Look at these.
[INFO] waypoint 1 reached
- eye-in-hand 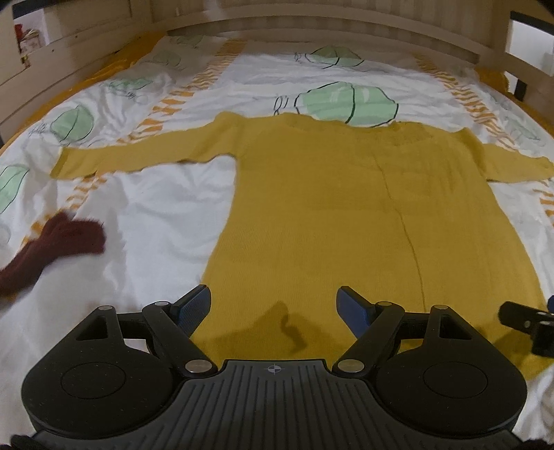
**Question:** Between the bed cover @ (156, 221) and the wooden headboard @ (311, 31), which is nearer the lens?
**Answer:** bed cover

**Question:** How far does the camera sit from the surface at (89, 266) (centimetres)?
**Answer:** 20.8

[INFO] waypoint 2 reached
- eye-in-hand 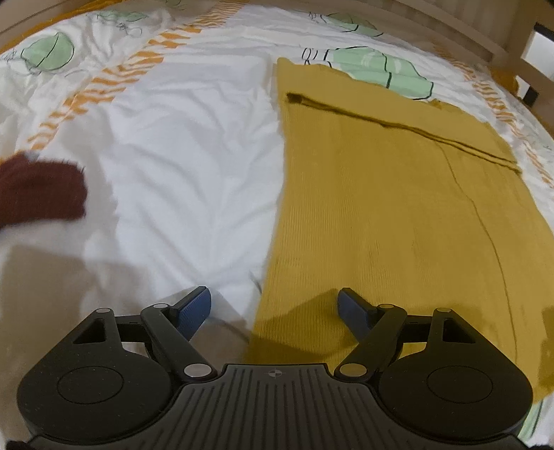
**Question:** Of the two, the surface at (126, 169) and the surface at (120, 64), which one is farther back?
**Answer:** surface at (120, 64)

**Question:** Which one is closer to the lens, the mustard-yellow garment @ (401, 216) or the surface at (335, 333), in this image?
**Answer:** surface at (335, 333)

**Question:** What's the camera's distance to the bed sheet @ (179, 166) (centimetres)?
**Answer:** 18.3

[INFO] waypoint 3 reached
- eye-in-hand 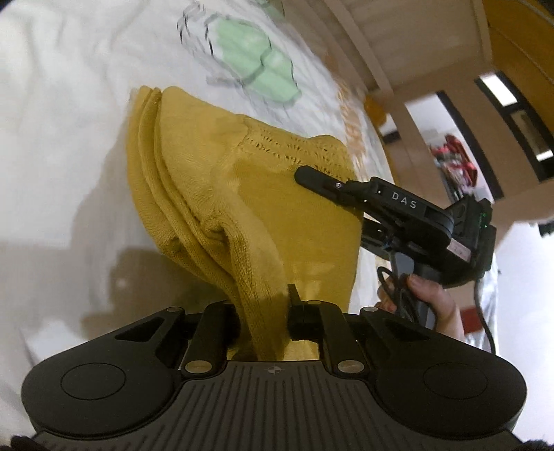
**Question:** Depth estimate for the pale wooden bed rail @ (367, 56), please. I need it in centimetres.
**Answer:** 102.5

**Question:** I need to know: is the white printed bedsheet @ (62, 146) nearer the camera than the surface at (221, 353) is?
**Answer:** no

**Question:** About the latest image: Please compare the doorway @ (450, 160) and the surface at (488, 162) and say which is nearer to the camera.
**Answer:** surface at (488, 162)

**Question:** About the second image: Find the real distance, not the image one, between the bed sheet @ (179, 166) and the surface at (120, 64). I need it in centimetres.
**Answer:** 32.0

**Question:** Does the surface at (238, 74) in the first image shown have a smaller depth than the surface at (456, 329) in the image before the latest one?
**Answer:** no

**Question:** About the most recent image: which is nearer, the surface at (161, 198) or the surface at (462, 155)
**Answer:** surface at (161, 198)

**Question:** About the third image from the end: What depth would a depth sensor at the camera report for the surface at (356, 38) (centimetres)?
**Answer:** 91.3

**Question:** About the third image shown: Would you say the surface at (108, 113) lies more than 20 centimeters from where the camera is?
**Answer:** no

